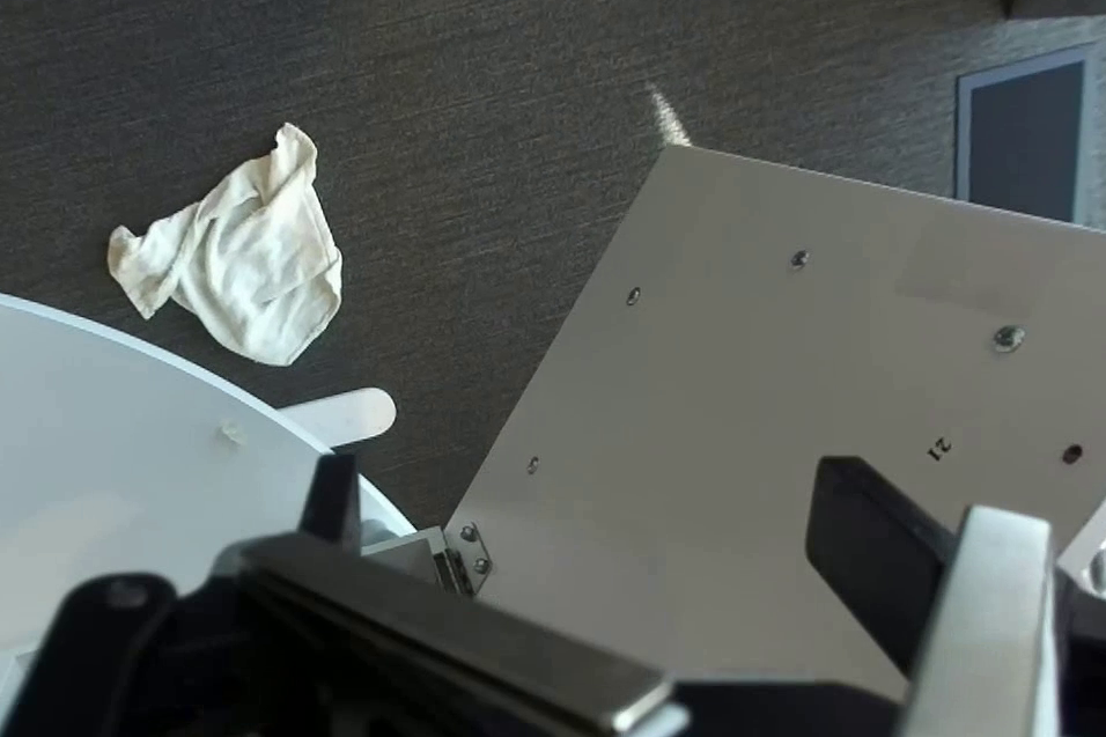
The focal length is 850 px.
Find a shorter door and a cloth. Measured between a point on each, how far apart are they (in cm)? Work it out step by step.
Shorter door: at (725, 408), depth ≈ 32.2 cm
Cloth: at (252, 252), depth ≈ 124.3 cm
Gap in the image plane ≈ 41.6 cm
Depth gap = 124.3 - 32.2 = 92.1 cm
Total distance = sqrt(gap in the image plane^2 + depth gap^2) = sqrt(41.6^2 + 92.1^2) = 101.1 cm
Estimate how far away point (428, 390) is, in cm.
139.3
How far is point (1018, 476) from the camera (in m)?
0.21
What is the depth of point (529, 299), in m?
1.37
